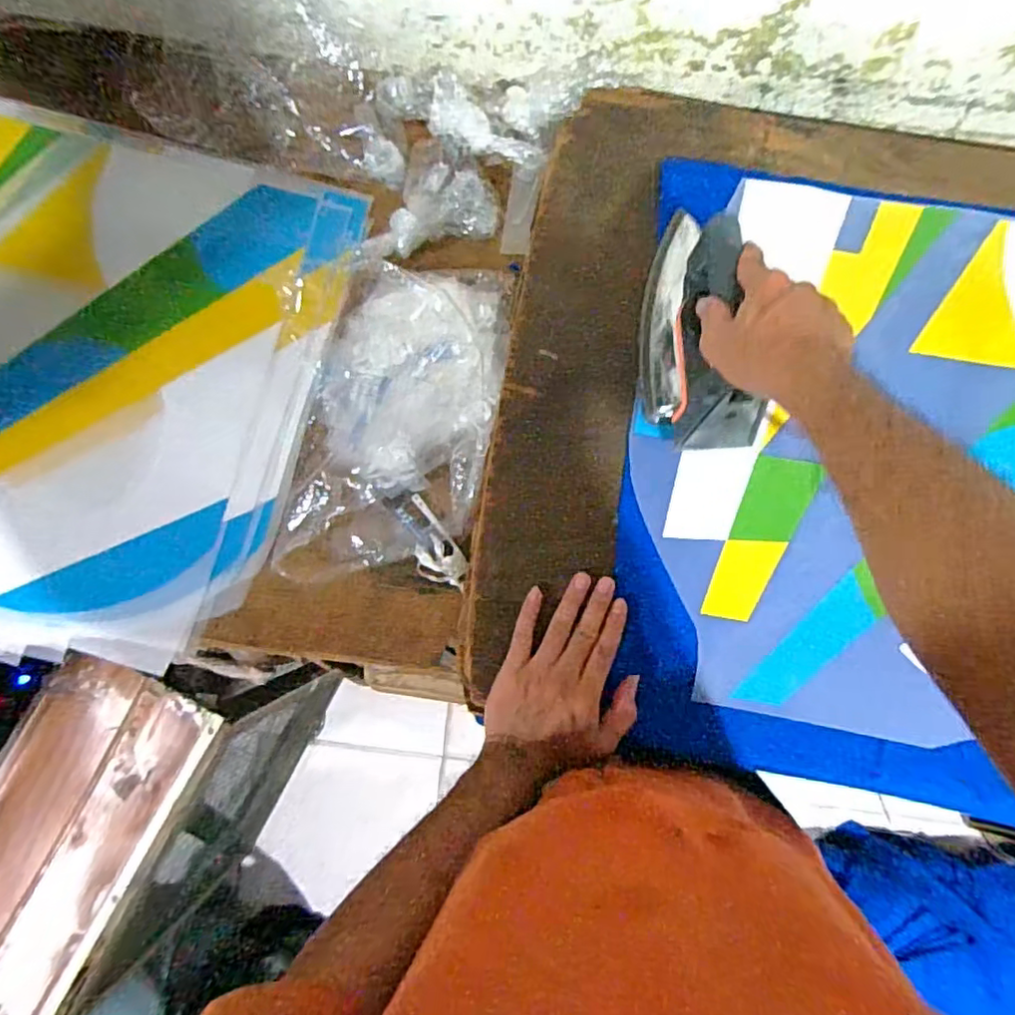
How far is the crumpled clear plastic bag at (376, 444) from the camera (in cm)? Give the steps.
Opposite edges: (389, 263), (321, 580)
Physical size ≈ 30.7 cm
Size in pixels = √((389 − 321)² + (580 − 263)²) = 324 px
Focal length ≈ 600 px
Distance from the camera = focal length × physical size / size in pixels = 600 × 30.7 / 324 = 56.9 cm
